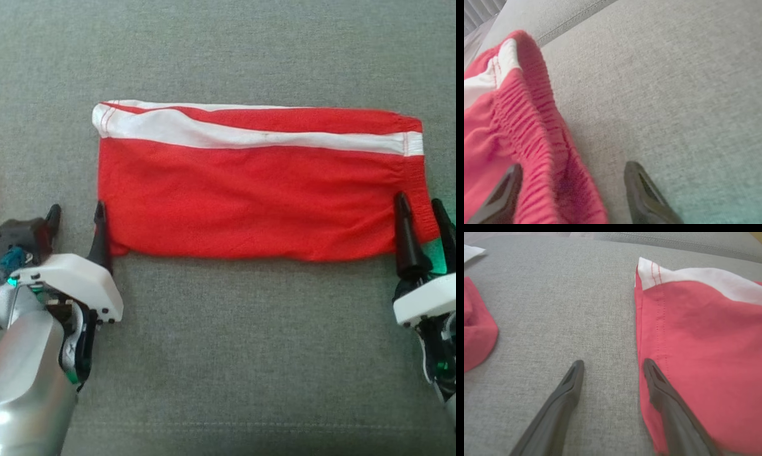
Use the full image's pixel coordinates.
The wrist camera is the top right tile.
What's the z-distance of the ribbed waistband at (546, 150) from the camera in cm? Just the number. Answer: 8.8
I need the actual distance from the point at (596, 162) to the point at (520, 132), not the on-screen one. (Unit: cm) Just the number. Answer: 4.0
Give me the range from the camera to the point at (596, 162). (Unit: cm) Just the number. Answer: 11.8
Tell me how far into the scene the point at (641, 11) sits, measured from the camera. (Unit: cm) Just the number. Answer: 22.0
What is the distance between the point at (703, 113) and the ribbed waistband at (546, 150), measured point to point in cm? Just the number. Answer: 6.8
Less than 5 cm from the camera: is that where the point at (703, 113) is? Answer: No
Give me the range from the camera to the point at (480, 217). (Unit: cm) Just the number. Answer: 6.9
